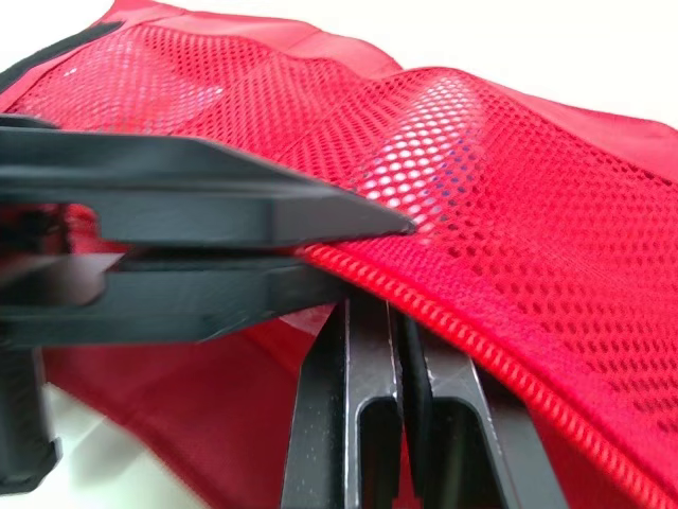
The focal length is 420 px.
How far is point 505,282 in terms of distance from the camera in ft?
0.249

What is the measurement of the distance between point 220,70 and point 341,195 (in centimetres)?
12.6

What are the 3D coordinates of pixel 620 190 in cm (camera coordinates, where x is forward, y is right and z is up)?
(12.4, 8.6, 2.0)

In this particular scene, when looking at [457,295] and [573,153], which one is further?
[573,153]

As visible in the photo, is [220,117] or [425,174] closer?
[425,174]

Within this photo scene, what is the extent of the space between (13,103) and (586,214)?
0.688ft

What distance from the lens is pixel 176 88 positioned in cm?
16.0

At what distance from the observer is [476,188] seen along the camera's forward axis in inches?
3.67

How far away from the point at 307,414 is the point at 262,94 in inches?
4.70

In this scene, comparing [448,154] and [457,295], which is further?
[448,154]

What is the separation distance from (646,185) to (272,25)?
0.546 ft

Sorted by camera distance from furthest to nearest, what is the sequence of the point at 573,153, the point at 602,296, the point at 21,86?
the point at 21,86, the point at 573,153, the point at 602,296

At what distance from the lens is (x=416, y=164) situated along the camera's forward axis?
0.093 metres

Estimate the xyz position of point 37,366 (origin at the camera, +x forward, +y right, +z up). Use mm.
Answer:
(89, -66, -24)

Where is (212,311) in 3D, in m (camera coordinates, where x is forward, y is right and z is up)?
(0.062, -0.019, -0.008)

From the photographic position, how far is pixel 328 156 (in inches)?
3.99

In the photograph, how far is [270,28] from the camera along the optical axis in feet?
0.620

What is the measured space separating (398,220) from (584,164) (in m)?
0.085

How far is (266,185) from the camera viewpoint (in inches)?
2.39

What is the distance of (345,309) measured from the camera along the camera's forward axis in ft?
0.242

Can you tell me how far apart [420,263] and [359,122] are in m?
0.060

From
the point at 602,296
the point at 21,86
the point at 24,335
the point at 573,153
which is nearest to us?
the point at 24,335

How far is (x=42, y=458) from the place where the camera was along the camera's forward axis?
0.092 metres
